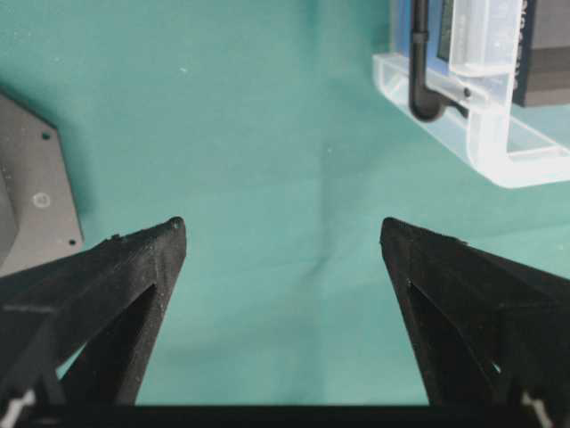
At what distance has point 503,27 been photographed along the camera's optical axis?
24.8cm

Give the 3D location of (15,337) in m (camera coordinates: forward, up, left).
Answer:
(0.090, -0.020, 0.042)

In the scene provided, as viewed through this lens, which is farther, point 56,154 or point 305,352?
point 305,352

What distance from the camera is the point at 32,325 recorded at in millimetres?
91

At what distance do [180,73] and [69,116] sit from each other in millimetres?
80

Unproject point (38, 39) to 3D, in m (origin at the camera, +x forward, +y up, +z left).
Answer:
(0.359, 0.108, 0.151)

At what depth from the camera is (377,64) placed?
40.6 cm

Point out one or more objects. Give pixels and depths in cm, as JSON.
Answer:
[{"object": "black bent rod", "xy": [420, 80], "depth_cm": 32.8}, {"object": "case", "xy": [485, 133], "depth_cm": 27.0}]

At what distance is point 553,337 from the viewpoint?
87mm

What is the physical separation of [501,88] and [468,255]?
0.539 feet

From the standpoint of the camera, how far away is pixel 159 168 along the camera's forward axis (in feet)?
1.353

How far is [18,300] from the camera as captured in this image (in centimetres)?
9.9

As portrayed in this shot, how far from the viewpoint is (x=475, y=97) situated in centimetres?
27.7

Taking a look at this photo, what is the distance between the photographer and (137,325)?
13.7 centimetres

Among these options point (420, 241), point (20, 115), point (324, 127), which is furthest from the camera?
point (324, 127)

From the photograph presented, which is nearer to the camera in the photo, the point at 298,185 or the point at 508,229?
the point at 298,185

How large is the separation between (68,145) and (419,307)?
0.319m

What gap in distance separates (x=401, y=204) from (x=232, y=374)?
0.215 metres
